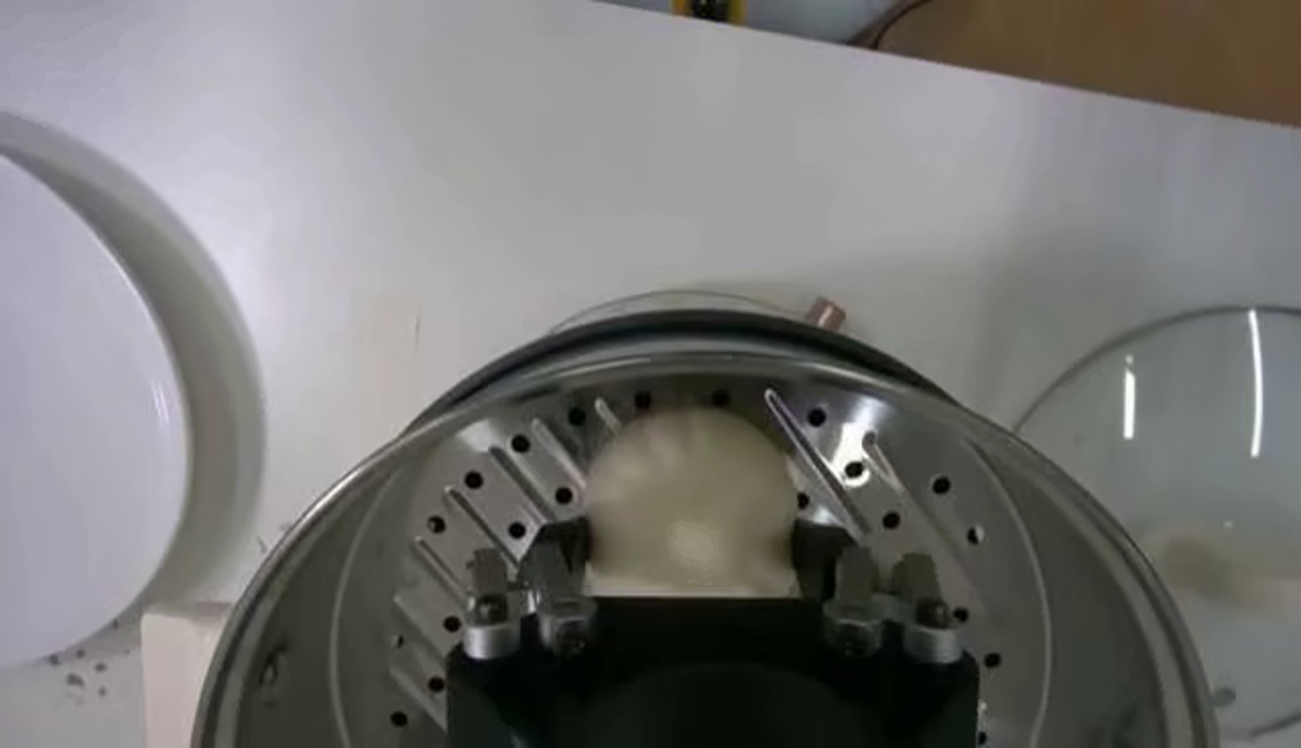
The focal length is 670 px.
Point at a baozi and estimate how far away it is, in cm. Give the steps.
Location: (688, 499)
Endpoints: (584, 502), (795, 502)
Span in the image = 795 - 584 = 211 px
True span ≈ 7.4 cm
Depth = focal length · true span / span in the image = 670 · 7.4 / 211 = 23.5 cm
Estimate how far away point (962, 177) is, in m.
0.364
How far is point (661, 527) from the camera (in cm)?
22.5
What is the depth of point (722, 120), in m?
0.357
